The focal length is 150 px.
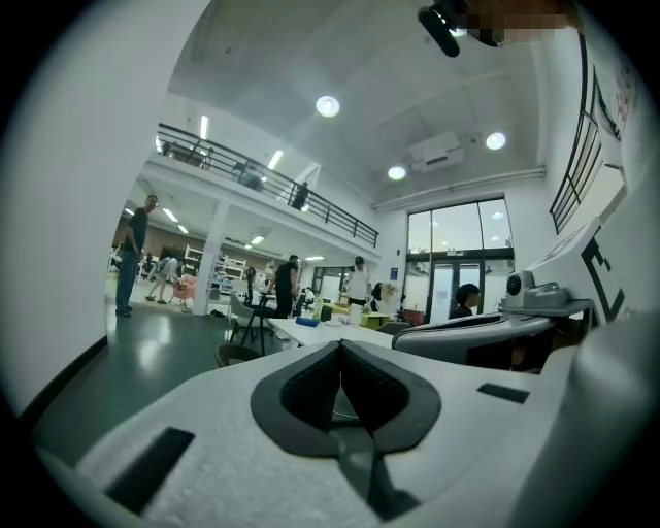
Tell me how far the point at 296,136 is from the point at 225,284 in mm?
4514

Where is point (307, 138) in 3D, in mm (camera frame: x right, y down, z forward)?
(-809, -3794, 3949)

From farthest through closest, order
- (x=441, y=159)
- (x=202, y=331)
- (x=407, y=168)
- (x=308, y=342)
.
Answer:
(x=407, y=168), (x=441, y=159), (x=202, y=331), (x=308, y=342)

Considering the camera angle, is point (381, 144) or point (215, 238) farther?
point (381, 144)

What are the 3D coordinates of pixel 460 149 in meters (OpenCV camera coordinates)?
(3.568, -3.258, 3.084)

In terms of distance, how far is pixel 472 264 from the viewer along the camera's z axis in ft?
12.827

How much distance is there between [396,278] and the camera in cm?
549.7

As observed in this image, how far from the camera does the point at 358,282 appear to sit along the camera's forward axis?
131.25 inches

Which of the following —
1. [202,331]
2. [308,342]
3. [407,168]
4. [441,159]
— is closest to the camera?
[308,342]

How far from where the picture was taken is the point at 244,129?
3.892 m

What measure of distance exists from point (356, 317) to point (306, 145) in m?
5.203

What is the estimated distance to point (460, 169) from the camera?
378.8 cm

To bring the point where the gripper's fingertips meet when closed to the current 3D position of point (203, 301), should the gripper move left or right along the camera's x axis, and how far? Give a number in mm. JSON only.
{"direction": "left", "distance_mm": 2621}

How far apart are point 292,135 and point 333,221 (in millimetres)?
3039

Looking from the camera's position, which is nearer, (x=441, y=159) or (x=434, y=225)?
(x=441, y=159)

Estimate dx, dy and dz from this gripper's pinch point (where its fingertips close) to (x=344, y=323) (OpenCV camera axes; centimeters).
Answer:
(8.1, 45.7, 116.7)

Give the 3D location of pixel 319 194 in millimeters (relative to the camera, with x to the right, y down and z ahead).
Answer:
(-500, -2261, 4817)

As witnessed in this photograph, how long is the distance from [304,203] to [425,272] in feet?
15.016

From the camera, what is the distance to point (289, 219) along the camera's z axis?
12.388ft

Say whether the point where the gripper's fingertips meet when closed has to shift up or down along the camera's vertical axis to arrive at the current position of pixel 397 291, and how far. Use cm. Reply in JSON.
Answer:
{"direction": "down", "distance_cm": 92.2}

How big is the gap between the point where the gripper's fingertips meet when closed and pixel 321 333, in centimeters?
89.0

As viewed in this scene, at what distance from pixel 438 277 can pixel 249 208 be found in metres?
5.832

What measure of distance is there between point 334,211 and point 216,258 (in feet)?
12.108

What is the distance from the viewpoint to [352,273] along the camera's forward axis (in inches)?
135.73

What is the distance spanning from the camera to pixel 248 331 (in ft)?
5.393

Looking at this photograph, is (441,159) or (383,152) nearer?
(441,159)

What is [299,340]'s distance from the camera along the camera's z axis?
71.4cm
